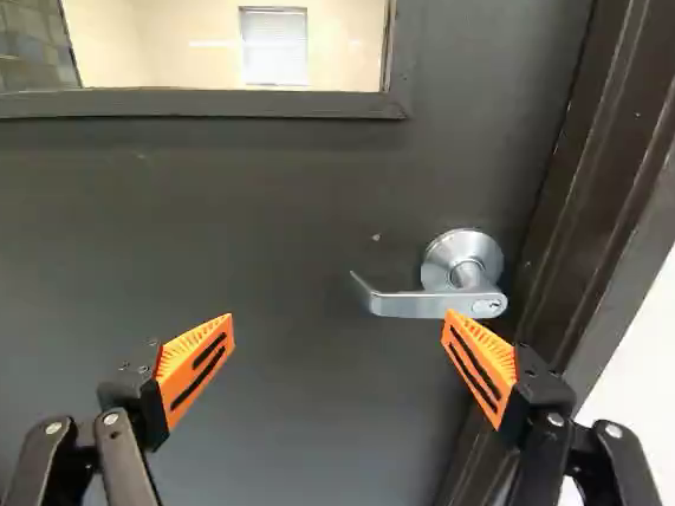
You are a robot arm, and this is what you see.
Estimate the distance from the camera to the point at (344, 118). In inches, please. About 9.7 inches.
Tell me the distance from the viewpoint to the handle at (416, 302). In inches, please. About 9.7 inches.
how far away is the point at (102, 245) from the camera in this shot
In inches, please. About 11.4 inches.
Give me the range from the camera to the point at (494, 198). In inches, please. About 11.0 inches.
How far are the handle at (416, 302) and the point at (164, 386) from each other (inches)? About 7.6 inches.
Which sits closer to the camera, the point at (207, 135) or the point at (447, 218), in this frame? The point at (207, 135).
From this vantage point, how far off is the point at (226, 21) (inches)? About 8.8 inches.
